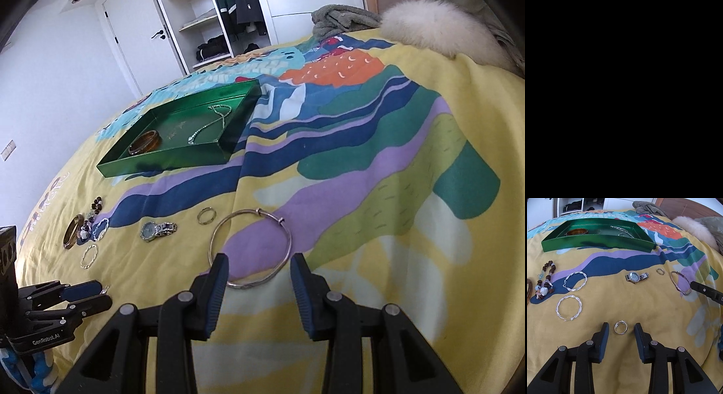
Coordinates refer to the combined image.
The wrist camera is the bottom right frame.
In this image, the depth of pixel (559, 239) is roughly 15 centimeters.
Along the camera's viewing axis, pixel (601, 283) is 14 centimeters out.
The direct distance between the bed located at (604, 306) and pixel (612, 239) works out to 16 centimeters.
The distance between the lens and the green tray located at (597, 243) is 19 centimeters.
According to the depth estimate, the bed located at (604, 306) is 13 centimeters from the camera.
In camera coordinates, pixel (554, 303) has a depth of 11 centimeters.
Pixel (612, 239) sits 19 centimeters from the camera.
